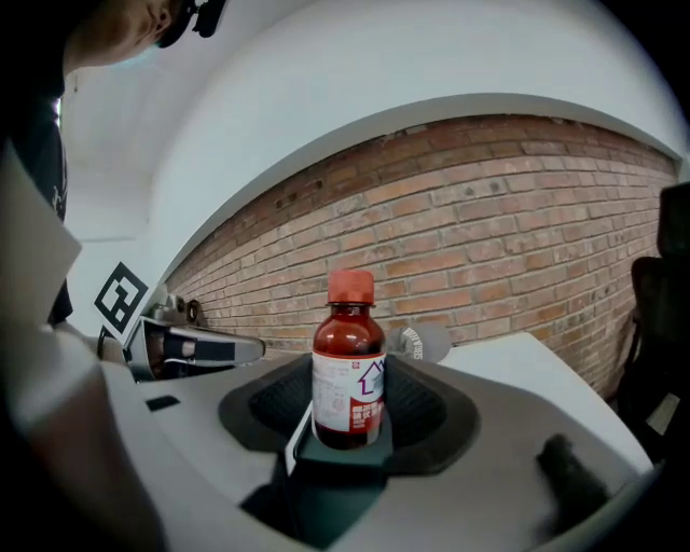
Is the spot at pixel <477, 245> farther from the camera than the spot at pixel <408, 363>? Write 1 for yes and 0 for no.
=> 1
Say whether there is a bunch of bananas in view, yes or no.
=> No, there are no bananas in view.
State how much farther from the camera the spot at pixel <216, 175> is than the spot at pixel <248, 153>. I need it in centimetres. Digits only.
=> 8.2
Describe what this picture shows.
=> A small brown bottle with a red cap and a printed label stands in front of a gripper's dark pads, with a white surface and a brick wall behind it.
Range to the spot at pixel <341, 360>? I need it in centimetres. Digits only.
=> 7.9
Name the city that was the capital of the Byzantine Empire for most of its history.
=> It was Constantinople.
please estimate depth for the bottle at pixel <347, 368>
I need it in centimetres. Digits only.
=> 7.8
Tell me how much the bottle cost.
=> Can't tell from the photo.
